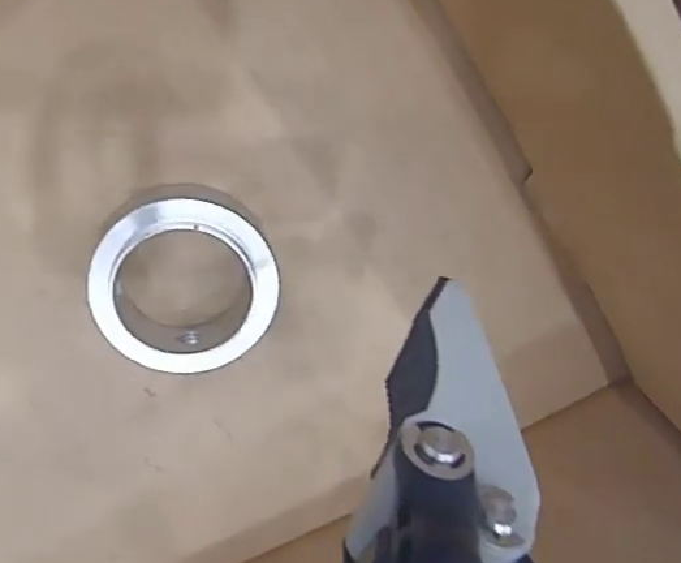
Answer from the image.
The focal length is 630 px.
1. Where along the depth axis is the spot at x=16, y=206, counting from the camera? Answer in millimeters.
150 millimeters
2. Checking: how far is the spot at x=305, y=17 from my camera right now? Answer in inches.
5.9 inches
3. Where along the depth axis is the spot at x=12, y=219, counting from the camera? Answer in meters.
0.152 meters
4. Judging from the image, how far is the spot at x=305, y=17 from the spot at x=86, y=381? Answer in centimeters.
11.6 centimeters
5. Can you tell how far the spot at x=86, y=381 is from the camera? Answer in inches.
6.9 inches
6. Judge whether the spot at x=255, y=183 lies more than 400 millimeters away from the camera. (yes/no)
no
